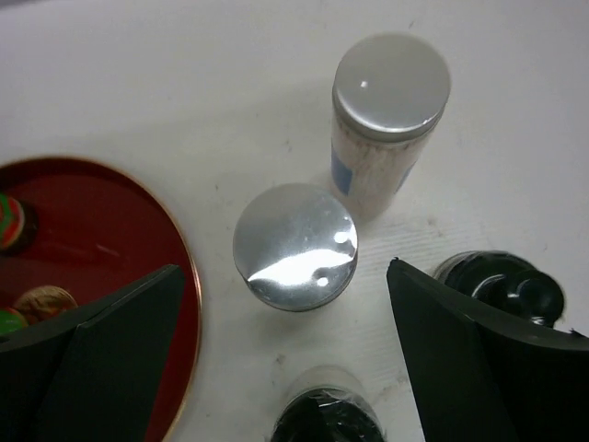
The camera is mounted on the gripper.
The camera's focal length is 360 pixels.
(1) Along the approach direction, how far is the silver-lidded jar located at (295, 237) past the fingertips (metres)?
Solution: About 0.023 meters
(2) Current distance from fingertips to the round red tray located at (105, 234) (metres)?
Solution: About 0.249 meters
